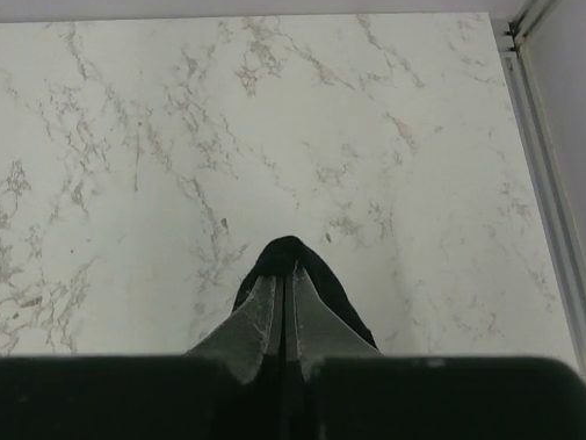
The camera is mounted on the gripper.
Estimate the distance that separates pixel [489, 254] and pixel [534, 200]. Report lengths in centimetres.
10.3
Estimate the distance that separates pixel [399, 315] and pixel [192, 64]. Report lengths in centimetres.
43.5
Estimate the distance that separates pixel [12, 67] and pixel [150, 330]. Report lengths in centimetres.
41.8
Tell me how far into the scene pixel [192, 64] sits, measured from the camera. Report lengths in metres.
0.630
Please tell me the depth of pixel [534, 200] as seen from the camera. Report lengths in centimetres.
58.9
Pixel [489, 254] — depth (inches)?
22.2
